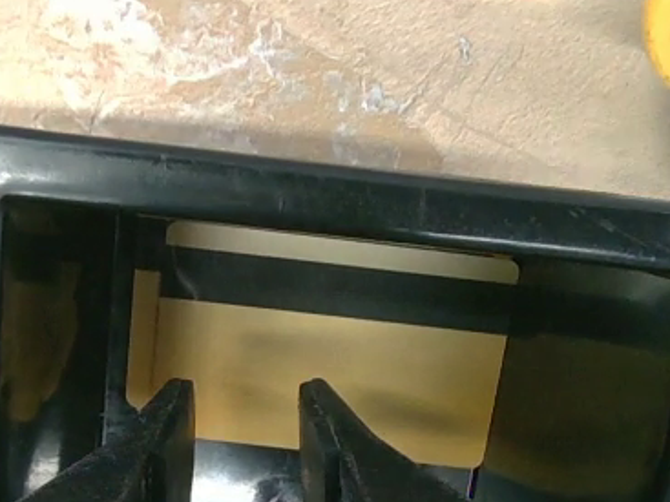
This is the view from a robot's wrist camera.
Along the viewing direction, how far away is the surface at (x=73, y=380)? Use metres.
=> 0.143 m.
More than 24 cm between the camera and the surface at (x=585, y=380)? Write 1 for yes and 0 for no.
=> 0
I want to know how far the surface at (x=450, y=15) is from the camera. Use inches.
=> 7.0 in.
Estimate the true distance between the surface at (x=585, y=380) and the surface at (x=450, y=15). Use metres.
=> 0.090 m.
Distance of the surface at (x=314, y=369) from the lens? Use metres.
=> 0.177 m.
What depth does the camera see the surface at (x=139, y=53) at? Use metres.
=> 0.171 m.
